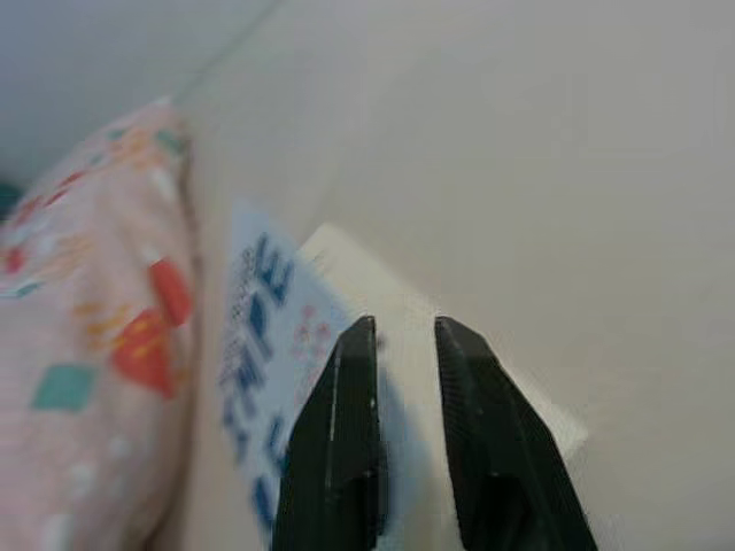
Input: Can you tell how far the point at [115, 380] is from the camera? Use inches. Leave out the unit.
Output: 11.4
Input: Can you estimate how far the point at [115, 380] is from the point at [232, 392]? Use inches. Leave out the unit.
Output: 3.0
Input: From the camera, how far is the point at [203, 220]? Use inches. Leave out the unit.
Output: 15.1
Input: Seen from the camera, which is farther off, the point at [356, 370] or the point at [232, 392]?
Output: point at [232, 392]
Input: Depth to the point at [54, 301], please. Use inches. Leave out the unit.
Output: 12.4
